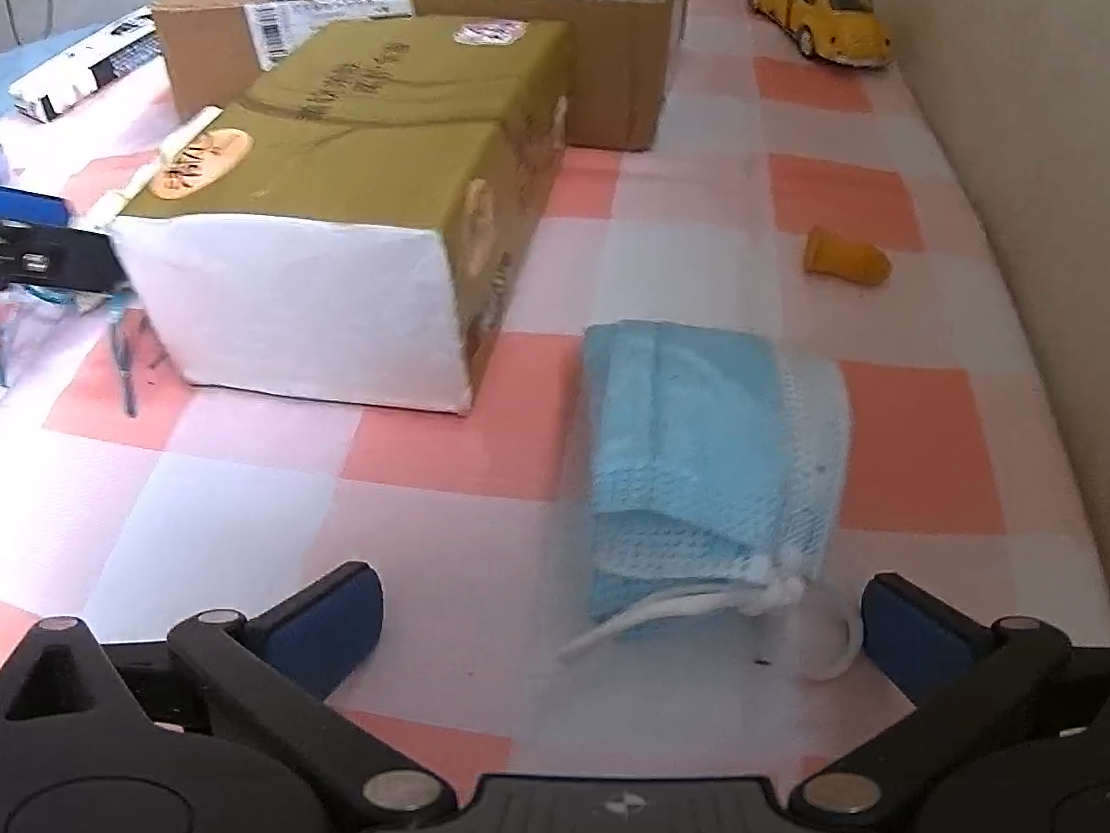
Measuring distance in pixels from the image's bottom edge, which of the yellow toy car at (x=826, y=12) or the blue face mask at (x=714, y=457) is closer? The blue face mask.
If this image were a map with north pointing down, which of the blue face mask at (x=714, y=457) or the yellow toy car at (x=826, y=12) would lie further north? The blue face mask.
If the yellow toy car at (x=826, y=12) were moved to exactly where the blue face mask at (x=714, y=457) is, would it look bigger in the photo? Yes.
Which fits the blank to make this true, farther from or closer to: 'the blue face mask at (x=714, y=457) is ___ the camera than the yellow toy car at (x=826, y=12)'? Closer to.
